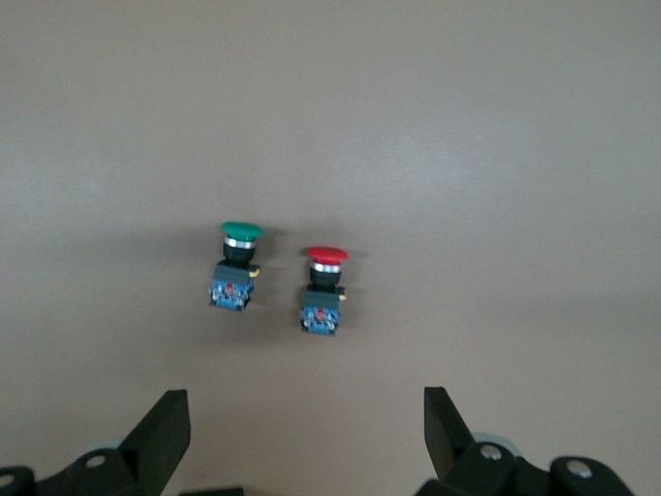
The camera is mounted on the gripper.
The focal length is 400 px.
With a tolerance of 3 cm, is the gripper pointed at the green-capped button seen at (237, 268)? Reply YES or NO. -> NO
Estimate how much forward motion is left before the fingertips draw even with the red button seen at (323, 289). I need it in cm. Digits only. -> 21.0
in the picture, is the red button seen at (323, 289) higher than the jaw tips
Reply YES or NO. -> YES
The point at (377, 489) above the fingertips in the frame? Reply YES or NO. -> NO
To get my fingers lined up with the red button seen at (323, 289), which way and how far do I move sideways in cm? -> 0.4 to the right
